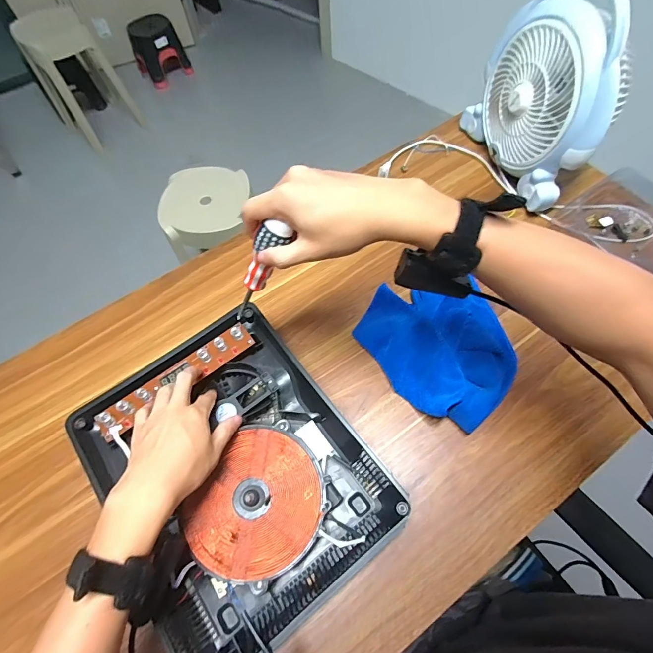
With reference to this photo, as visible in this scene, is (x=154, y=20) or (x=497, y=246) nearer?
(x=497, y=246)

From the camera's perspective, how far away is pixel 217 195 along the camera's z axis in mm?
1133

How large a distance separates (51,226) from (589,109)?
250.9cm

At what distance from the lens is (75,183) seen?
219.2cm

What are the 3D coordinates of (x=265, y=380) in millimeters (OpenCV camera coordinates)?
(-78, 70, 480)

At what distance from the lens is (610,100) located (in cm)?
49.5

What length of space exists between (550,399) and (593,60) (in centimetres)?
45.7

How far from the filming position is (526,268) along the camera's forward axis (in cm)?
29.1

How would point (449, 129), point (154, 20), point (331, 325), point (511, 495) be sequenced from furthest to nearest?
point (154, 20) → point (449, 129) → point (331, 325) → point (511, 495)

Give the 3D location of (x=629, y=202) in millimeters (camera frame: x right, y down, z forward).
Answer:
(529, -214, 650)

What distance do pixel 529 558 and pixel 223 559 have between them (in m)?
0.480

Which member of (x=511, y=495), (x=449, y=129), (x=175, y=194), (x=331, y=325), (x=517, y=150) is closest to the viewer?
(x=511, y=495)

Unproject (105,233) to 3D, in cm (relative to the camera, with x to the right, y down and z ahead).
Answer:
(-132.9, -55.4, 232.0)

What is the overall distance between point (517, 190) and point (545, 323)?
1.426 ft

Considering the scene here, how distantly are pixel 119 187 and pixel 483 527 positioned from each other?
255.6 cm

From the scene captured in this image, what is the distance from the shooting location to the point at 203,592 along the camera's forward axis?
1.319 ft

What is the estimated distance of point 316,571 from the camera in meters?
0.402

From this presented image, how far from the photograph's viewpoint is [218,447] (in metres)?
0.395

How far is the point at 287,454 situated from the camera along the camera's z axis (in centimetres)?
42.8

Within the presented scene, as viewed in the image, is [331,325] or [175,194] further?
[175,194]

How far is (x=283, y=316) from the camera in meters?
0.579

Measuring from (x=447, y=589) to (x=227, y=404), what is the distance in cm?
33.0

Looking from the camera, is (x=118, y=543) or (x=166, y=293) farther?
(x=166, y=293)
